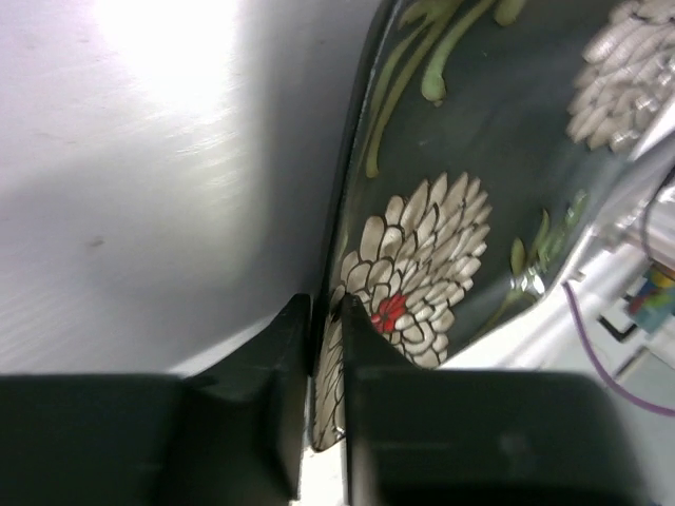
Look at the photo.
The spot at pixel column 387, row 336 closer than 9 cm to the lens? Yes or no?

no

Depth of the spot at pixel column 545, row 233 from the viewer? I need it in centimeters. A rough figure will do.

23 cm

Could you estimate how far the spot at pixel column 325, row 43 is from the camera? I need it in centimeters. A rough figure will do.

9 cm

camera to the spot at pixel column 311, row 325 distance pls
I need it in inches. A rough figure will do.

5 in

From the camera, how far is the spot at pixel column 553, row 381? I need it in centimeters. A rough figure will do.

3 cm

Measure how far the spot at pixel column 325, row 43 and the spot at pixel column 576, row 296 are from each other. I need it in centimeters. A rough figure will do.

55 cm

